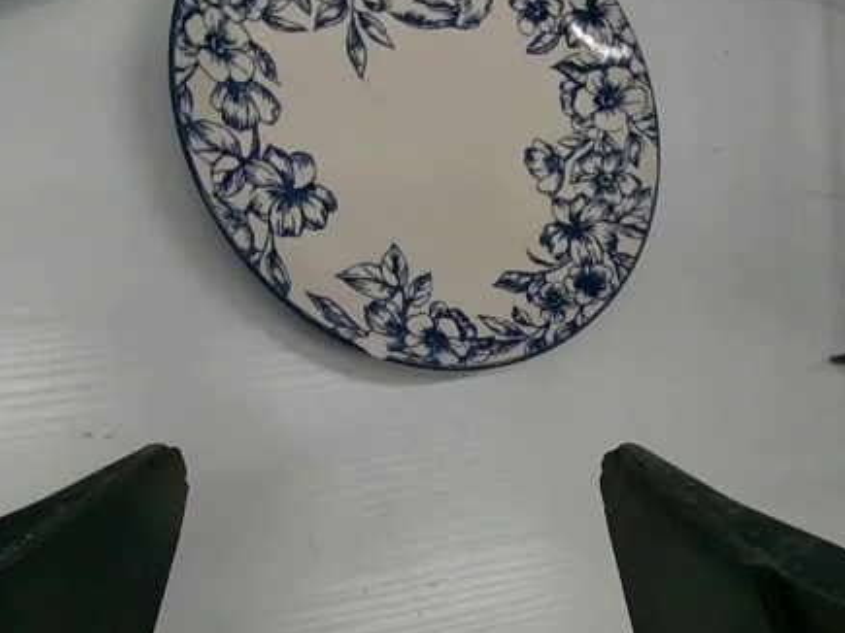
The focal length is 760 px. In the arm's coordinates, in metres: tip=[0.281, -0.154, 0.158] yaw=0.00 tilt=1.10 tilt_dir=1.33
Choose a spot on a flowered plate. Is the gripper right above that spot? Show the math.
Flowered plate: pixel (414, 103)
Spot straight below the gripper: (245, 473)
Gap right in the image ≈ 0.062 m
Gap up in the image ≈ 0.152 m
Image right, in the arm's axes = (cos(yaw), sin(yaw)) = (cos(0.00), sin(0.00)) = (1.000, 0.000)
Image up, in the arm's axes = (-sin(yaw), cos(yaw)) = (0.000, 1.000)
Move = gap right × image right + gap up × image up = 0.062 × (1.000, 0.000) + 0.152 × (0.000, 1.000) = (0.062, 0.152) m
Target = tip + move = (0.281, -0.154) + (0.062, 0.152) = (0.343, -0.002) m
Distance to move = √(0.062² + 0.152²) = 0.164 m
Lined up (within 0.02 m)? 0.164 ≥ 0.02, so no
